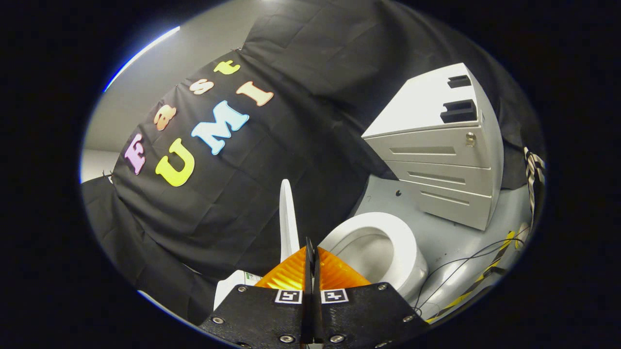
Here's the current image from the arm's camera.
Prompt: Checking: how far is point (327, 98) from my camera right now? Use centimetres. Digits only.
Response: 102.6

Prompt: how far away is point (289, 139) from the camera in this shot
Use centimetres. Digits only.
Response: 106.6

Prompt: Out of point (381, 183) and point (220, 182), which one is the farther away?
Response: point (381, 183)

